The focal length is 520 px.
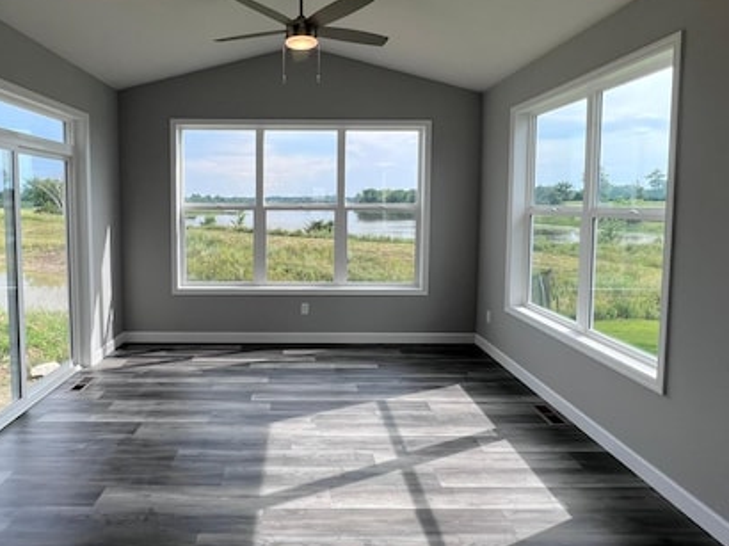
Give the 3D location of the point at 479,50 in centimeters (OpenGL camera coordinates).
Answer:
(87, 174, -403)

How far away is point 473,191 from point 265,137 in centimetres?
218

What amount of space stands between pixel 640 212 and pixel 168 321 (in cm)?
418

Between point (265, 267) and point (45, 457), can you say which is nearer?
point (45, 457)

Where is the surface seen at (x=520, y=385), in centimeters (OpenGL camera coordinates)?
(120, -87, -441)

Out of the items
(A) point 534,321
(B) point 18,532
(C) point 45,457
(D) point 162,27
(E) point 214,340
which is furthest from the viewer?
(E) point 214,340

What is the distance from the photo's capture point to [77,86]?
12.6ft

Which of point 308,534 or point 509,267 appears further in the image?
point 509,267

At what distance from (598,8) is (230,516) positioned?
334cm

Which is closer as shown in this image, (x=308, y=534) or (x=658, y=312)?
(x=308, y=534)

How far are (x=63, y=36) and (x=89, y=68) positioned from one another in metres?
0.79

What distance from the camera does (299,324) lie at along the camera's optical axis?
5.36 metres

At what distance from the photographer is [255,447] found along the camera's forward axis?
122 inches

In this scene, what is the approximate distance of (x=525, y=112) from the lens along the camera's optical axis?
14.5 ft

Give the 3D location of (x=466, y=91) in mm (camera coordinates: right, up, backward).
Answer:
(1000, 1835, -5220)

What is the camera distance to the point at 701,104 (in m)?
2.52

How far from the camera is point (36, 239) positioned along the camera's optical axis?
3550 millimetres

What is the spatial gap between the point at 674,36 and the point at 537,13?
86cm

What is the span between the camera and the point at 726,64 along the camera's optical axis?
236 cm

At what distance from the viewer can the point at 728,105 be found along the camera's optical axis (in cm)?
237

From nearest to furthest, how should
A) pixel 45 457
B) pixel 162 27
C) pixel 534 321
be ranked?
pixel 45 457 → pixel 162 27 → pixel 534 321

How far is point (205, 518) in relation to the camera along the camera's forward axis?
240cm

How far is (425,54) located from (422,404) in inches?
112
